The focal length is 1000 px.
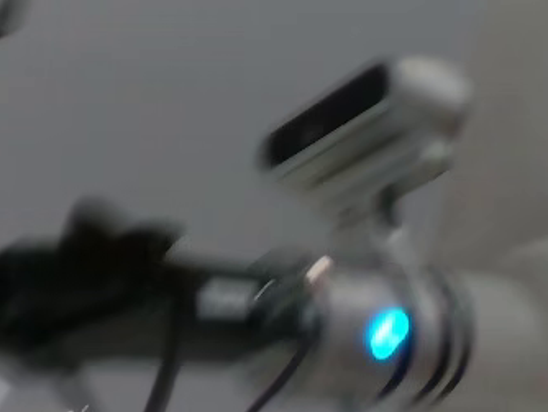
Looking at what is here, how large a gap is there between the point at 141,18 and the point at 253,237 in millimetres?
168

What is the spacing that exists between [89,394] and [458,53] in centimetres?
34.7

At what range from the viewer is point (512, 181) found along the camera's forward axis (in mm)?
1607

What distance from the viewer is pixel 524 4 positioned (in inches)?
62.41

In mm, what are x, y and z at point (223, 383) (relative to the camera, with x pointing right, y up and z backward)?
(-34, -122, -688)

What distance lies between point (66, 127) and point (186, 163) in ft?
0.287

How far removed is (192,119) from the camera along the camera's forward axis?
680mm

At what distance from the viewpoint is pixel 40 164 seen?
691mm

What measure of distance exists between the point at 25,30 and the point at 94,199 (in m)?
0.126

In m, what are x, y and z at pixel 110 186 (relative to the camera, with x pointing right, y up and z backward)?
(-0.113, 0.014, -0.688)

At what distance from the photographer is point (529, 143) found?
5.257 feet

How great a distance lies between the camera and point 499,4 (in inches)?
62.43

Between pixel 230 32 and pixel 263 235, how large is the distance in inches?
5.52

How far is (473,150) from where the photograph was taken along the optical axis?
63.12 inches

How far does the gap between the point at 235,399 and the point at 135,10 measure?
0.905ft

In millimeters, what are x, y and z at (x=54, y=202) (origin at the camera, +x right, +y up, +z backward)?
(-153, 2, -692)

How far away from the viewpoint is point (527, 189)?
5.275 ft

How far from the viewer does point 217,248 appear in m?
0.684
